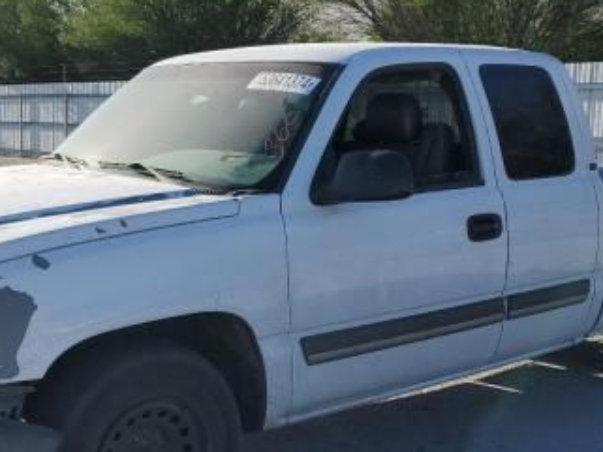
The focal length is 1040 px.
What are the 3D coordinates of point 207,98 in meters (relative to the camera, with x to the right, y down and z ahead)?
(-0.42, -0.57, 4.71)

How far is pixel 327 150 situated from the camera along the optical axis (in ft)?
14.1

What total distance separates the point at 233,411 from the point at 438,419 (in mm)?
2066

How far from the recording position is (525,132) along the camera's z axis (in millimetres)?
5238

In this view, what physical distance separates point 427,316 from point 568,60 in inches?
799

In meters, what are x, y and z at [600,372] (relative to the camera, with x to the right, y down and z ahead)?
(1.89, 0.93, 6.71)

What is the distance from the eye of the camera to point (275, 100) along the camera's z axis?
4.45m

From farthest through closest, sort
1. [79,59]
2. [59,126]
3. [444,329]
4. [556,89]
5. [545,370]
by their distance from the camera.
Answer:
[79,59]
[59,126]
[545,370]
[556,89]
[444,329]

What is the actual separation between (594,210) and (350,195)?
1885mm

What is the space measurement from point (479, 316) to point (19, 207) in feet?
7.08

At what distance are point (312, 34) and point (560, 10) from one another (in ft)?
28.3

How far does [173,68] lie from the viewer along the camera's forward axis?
5.20 metres

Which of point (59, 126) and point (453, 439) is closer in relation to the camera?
point (453, 439)

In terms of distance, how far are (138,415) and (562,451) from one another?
2.51 m

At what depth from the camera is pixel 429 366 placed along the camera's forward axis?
15.3 ft

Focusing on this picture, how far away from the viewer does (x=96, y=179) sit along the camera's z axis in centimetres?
438

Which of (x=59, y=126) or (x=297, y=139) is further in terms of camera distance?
(x=59, y=126)

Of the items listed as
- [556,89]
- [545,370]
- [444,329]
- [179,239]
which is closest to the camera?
[179,239]

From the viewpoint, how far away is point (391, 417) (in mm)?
5688

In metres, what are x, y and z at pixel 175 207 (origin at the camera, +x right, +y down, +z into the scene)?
(-0.46, -0.07, 3.81)

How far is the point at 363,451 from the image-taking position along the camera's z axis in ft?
16.9

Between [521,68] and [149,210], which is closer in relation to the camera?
[149,210]

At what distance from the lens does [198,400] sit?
3.77 m
